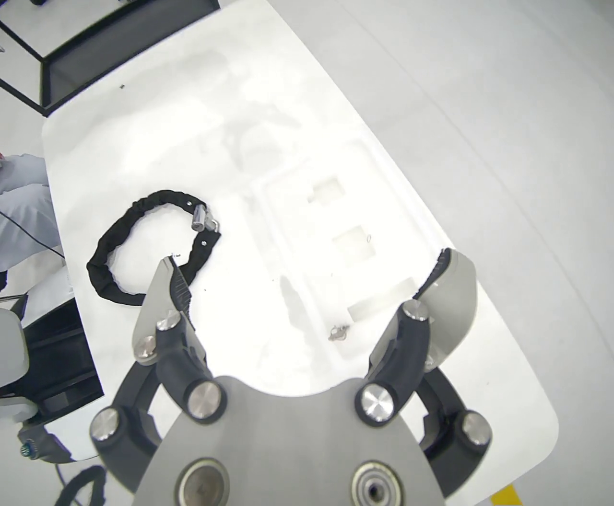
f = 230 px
spatial distance the key at (x=338, y=333) to the spot at (x=407, y=248) = 6 inches
the key at (x=338, y=333) distance from viewpoint = 12 inches
depth at the spot at (x=304, y=248) = 13 inches
larger camera distance the spot at (x=407, y=248) or the spot at (x=208, y=270) = The spot at (x=208, y=270)
the spot at (x=473, y=73) depth estimate = 41 inches
the spot at (x=491, y=315) z-depth = 12 inches
the spot at (x=456, y=41) distance from viewpoint = 43 inches
